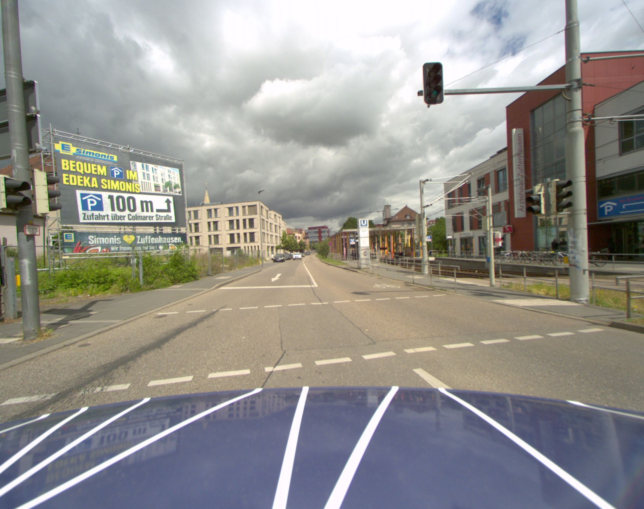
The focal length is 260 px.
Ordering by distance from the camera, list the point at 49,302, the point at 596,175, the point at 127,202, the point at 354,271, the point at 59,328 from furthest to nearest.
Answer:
the point at 596,175, the point at 354,271, the point at 127,202, the point at 49,302, the point at 59,328

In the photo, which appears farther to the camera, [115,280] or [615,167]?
[615,167]

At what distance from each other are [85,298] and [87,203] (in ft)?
17.5

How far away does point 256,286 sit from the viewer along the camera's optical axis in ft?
43.3

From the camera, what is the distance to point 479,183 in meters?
37.0

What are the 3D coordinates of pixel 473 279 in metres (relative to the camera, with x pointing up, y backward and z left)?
(-1.49, -16.02, -8.76)

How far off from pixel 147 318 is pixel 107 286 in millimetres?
5703

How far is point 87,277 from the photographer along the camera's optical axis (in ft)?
35.6

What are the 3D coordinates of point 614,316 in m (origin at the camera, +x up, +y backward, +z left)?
(-1.43, -6.49, -6.66)

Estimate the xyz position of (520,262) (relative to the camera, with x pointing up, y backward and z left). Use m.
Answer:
(-0.64, -22.00, -15.60)

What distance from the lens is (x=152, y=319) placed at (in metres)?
6.69

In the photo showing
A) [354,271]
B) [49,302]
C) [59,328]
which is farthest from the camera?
[354,271]

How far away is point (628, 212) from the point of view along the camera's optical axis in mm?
20432

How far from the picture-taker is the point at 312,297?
9.64 metres

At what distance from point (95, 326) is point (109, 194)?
10.2 m

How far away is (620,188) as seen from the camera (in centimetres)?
2087

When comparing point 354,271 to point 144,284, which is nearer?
point 144,284

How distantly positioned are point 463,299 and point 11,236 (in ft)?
36.5

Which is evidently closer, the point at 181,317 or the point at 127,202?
the point at 181,317

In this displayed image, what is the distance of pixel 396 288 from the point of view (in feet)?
39.0

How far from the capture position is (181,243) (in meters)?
16.0

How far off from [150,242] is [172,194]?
10.6ft

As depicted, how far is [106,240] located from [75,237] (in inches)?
47.9
